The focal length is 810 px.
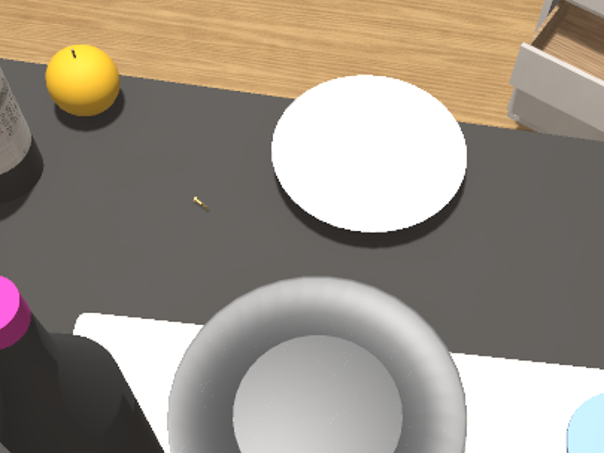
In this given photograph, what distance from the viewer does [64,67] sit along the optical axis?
2.515ft

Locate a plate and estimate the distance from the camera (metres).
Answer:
[369, 154], 0.784 metres

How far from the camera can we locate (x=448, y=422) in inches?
24.82

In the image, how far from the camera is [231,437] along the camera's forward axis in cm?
63.5

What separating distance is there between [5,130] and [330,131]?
29.5 cm

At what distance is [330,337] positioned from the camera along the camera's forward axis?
68.1 centimetres

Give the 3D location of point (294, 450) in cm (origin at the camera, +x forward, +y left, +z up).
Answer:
(63.0, 0.6, -17.6)

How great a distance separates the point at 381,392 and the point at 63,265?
0.986 ft

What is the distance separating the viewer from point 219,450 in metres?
0.626

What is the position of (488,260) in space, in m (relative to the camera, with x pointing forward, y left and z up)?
(0.725, -0.168, -0.030)

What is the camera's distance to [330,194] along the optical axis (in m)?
0.758

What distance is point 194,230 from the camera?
2.441 feet

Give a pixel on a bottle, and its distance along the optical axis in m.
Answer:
[64, 409], 0.430 m

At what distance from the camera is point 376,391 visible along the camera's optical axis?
25.80 inches
